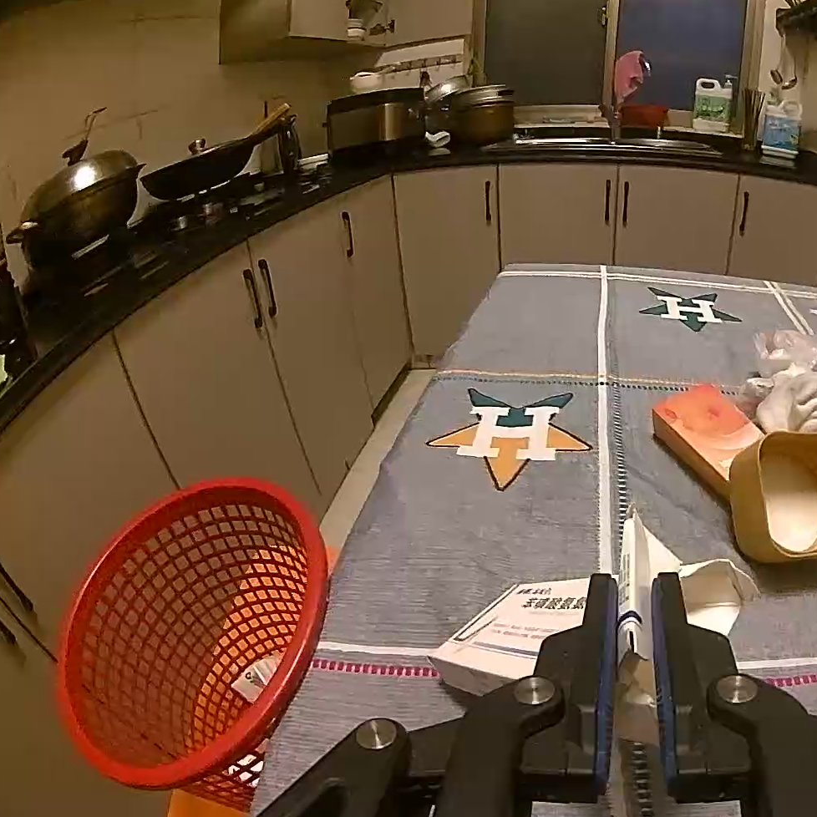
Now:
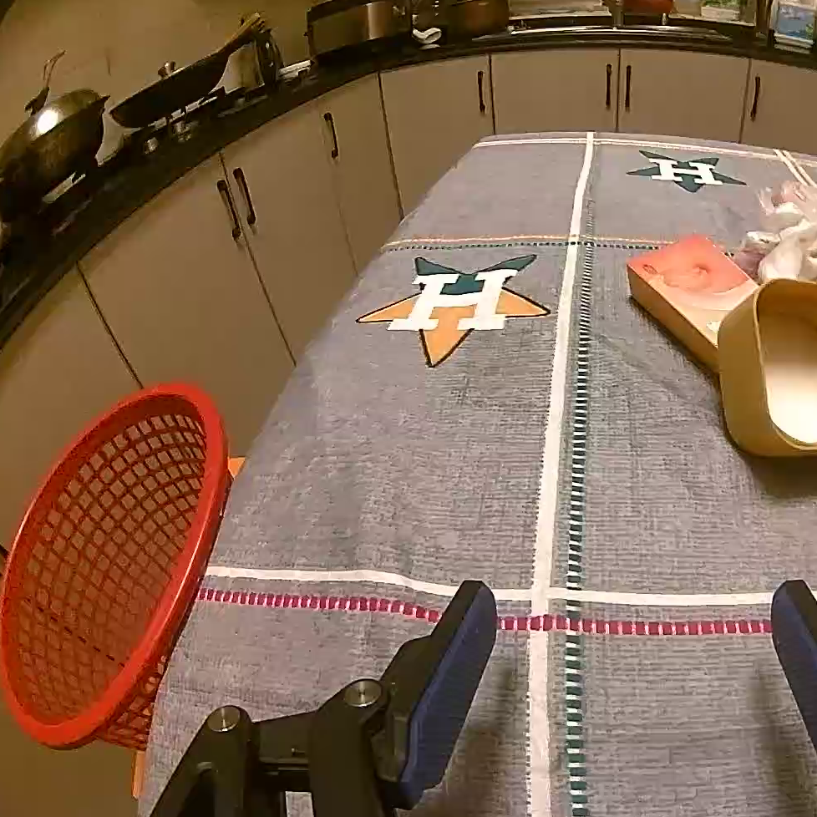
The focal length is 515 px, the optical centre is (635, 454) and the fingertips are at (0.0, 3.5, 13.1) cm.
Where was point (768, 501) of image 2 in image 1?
[767, 595]
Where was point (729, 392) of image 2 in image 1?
[737, 515]
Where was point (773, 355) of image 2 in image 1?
[771, 486]
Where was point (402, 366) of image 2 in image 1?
[474, 487]
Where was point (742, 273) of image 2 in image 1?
[743, 416]
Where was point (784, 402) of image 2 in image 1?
[780, 522]
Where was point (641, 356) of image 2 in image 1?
[666, 485]
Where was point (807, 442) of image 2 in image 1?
[796, 551]
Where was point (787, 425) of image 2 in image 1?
[781, 539]
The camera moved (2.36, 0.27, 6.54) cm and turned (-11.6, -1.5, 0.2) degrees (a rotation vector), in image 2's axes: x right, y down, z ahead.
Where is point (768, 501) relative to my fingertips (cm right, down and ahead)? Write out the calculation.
In image 1: (767, 595)
Lens distortion: too large to triangulate
Estimated depth ≈ 18.4 cm
Right of the camera = (x − centre x) × depth / focal length = (768 − 635) × 18.4 / 515 = 4.8 cm
Down from the camera = (y − centre y) × depth / focal length = (501 − 454) × 18.4 / 515 = 1.7 cm
Offset = (right, down, depth) − fingertips = (4.8, 1.7, 18.4) − (0.0, 3.5, 13.1) = (4.8, -1.8, 5.3) cm
Would closing now pinch that exact spot? no
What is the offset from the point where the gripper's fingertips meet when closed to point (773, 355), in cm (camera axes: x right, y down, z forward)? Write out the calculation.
In image 1: (771, 486)
Lens distortion: too large to triangulate
Estimated depth ≈ 19.1 cm
Right of the camera ≈ 5.4 cm
Down from the camera ≈ -3.8 cm
Offset = (right, down, depth) − fingertips = (5.4, -3.8, 19.1) − (0.0, 3.5, 13.1) = (5.4, -7.3, 6.0) cm
Would closing now pinch that exact spot? no
